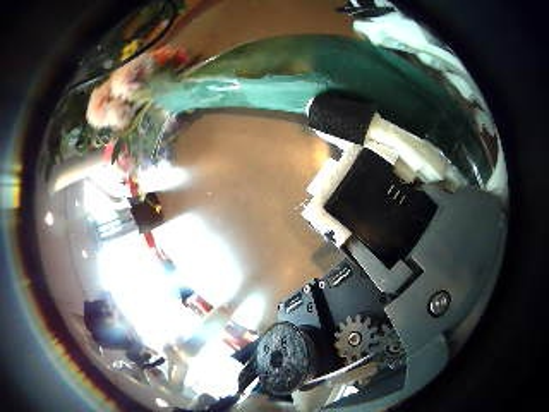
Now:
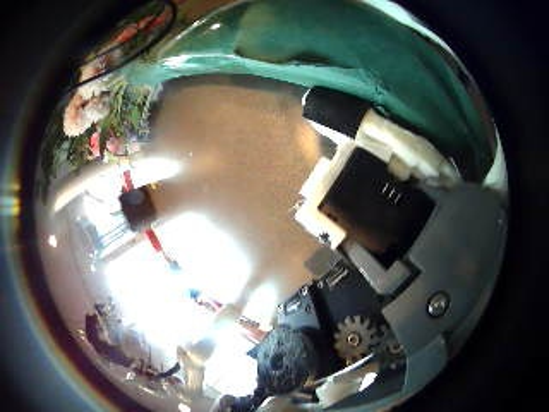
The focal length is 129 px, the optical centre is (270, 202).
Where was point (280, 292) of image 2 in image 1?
[265, 296]
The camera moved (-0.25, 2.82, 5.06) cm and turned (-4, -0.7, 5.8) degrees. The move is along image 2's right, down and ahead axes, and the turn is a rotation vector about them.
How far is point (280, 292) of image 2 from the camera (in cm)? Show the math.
Match in image 1: (265, 296)
Lens distortion: too large to triangulate
Depth by eye ≈ 13.6 cm
